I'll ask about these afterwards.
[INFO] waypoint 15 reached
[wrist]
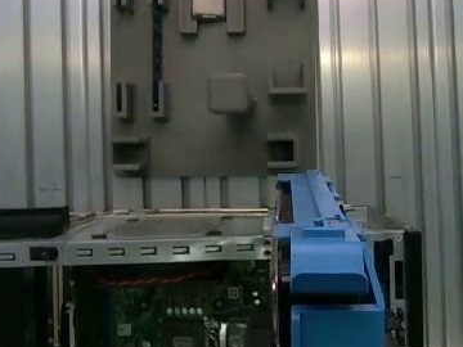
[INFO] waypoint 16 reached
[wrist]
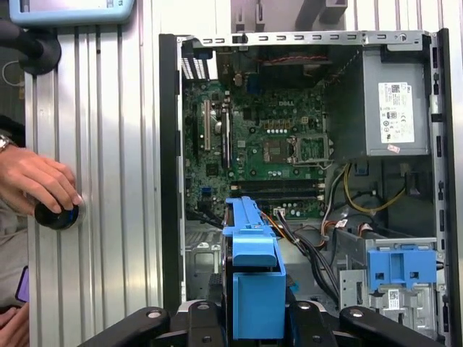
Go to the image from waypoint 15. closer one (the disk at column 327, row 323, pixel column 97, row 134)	The disk at column 327, row 323
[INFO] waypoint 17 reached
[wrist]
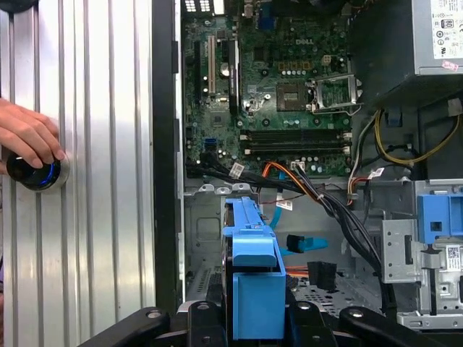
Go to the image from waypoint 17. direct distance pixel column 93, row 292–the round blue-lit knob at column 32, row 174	197 millimetres
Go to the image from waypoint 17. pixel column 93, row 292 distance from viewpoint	439 millimetres
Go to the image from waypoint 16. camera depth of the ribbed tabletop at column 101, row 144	523 millimetres
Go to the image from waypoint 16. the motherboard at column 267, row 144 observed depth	500 millimetres
